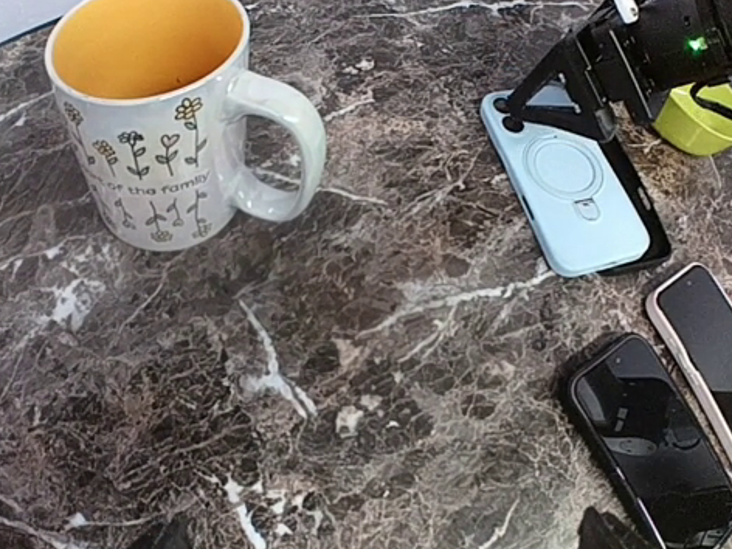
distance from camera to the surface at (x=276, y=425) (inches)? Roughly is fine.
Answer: 10 inches
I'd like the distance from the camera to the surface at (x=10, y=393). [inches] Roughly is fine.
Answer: 9 inches
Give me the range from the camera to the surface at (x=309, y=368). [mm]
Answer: 266 millimeters
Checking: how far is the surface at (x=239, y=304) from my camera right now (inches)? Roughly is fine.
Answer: 11 inches
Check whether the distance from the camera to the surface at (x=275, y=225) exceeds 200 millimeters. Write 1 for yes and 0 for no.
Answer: 1
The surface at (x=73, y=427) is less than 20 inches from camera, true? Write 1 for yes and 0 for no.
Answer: 1
